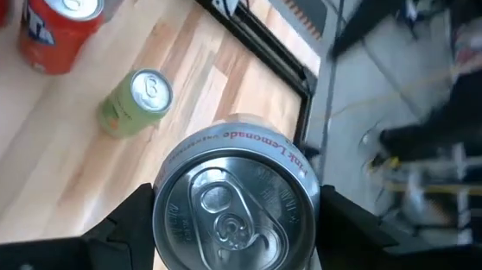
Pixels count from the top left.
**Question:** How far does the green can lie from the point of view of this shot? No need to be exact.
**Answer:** Roughly 322 millimetres.

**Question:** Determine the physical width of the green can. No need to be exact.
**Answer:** I'd put it at 59 millimetres.

